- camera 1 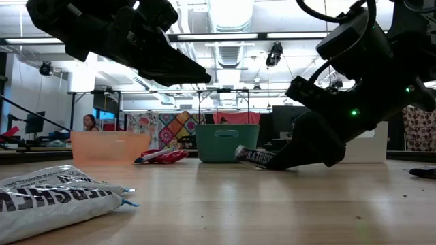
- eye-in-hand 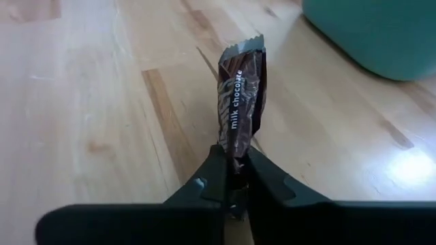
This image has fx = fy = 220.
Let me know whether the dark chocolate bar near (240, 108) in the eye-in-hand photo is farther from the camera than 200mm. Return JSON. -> {"value": false}
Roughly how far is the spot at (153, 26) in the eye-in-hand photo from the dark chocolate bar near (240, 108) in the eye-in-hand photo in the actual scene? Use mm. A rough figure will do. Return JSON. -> {"value_mm": 112}
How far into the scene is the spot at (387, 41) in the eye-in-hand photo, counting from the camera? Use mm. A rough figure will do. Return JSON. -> {"value_mm": 136}
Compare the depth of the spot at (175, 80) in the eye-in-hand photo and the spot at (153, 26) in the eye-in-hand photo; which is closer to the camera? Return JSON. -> {"value": "spot at (175, 80) in the eye-in-hand photo"}
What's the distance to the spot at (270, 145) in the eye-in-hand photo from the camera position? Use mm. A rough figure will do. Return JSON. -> {"value_mm": 115}
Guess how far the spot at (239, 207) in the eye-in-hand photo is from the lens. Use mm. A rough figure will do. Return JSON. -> {"value_mm": 87}
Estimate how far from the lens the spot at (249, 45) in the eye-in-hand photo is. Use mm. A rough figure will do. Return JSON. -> {"value_mm": 106}
